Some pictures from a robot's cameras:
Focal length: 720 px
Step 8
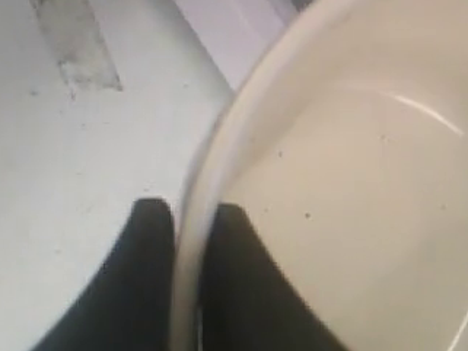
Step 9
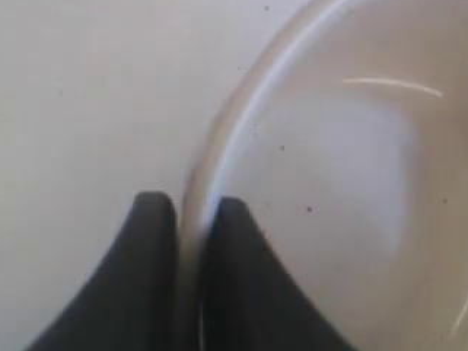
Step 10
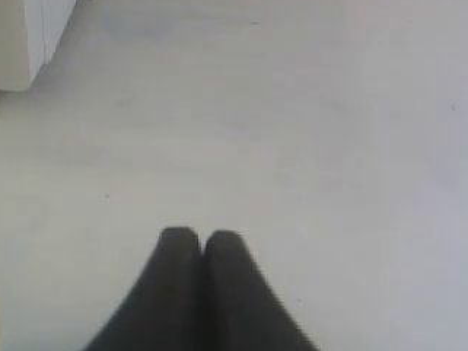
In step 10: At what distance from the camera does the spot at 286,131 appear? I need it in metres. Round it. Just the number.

0.40

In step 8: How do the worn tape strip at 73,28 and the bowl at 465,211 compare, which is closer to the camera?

bowl

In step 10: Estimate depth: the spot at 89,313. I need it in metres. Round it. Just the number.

0.30

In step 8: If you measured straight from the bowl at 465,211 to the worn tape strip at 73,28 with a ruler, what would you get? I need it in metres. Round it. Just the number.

0.15

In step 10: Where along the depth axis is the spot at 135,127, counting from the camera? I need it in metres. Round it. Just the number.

0.39

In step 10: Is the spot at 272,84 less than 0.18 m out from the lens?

No

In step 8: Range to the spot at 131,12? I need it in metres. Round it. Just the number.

0.26

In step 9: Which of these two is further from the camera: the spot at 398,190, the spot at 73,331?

spot at 398,190

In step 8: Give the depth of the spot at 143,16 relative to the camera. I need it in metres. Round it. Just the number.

0.27

